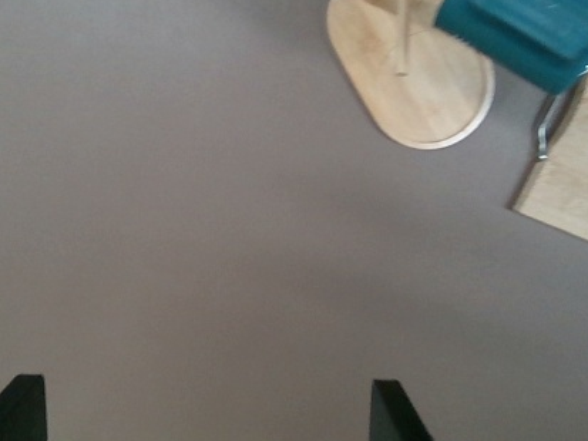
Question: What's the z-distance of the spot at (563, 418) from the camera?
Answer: 73.6cm.

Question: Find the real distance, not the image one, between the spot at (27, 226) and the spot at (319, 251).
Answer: 34.3cm.

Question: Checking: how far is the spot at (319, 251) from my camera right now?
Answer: 65.5cm.

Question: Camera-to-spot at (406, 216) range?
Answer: 65.3cm.

